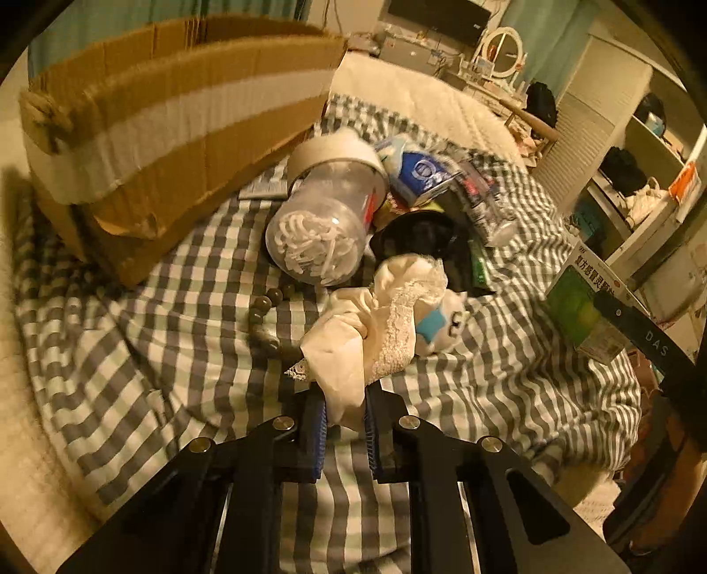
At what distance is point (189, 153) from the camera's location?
0.12 meters

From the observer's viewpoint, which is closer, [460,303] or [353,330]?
[353,330]

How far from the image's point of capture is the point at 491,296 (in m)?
0.23

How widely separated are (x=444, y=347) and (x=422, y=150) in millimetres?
188

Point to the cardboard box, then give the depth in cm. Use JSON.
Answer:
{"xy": [177, 133], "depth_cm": 9.9}

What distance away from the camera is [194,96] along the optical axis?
91 millimetres

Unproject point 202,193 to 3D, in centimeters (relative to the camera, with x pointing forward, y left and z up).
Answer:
(15.5, 9.5, 7.3)

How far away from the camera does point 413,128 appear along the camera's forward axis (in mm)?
336

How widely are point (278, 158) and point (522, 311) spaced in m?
0.29

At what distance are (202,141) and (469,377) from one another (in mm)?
245

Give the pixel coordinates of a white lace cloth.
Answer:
(367, 336)

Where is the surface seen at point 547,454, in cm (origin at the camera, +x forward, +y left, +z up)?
(14.1, -15.9, -11.9)

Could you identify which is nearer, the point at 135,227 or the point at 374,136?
the point at 135,227

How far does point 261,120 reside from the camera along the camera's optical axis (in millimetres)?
161

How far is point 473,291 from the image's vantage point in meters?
0.23

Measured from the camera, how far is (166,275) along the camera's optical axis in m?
0.17

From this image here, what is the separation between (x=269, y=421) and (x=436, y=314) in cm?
12.0

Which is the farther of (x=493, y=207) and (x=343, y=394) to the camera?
(x=493, y=207)

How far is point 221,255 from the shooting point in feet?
0.61
